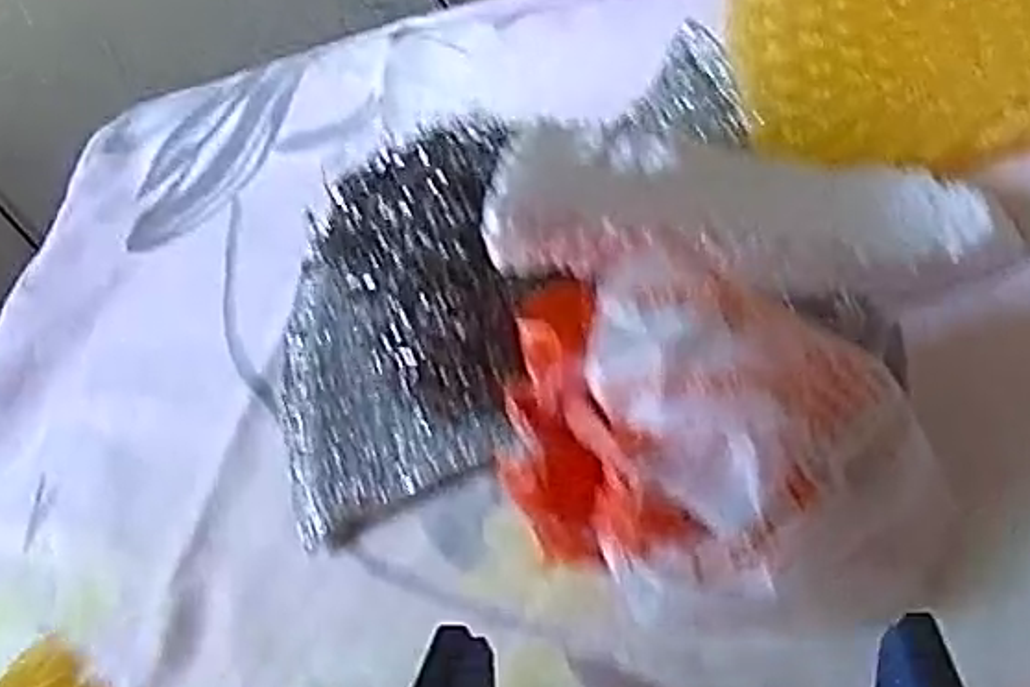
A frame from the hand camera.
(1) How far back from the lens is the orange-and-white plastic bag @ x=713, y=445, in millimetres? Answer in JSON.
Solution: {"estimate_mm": 160}
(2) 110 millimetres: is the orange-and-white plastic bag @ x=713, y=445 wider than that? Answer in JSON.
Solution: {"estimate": false}
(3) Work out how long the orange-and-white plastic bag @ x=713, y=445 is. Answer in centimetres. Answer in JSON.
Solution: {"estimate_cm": 7}
